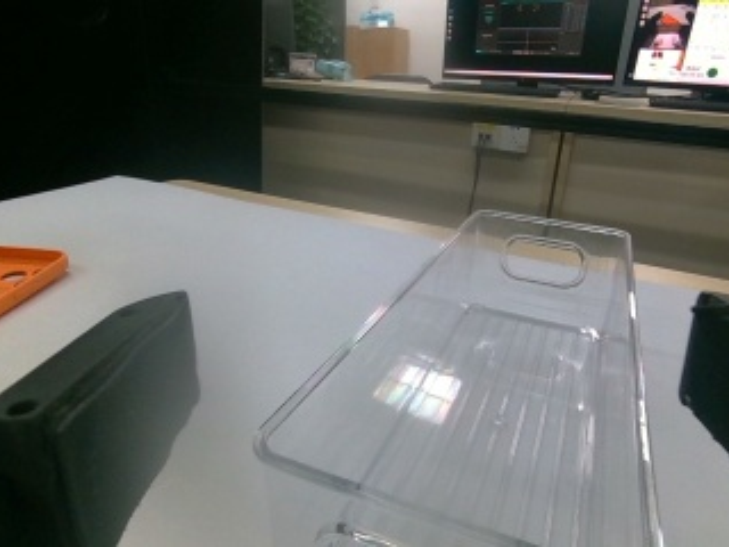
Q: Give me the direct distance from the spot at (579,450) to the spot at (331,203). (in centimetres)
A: 160.8
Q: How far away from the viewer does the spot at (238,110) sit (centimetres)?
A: 142.7
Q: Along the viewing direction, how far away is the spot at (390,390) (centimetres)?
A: 23.0
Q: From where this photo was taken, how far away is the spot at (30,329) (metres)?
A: 0.326
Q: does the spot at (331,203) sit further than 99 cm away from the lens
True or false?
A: true
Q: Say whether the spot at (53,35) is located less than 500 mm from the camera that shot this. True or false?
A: false
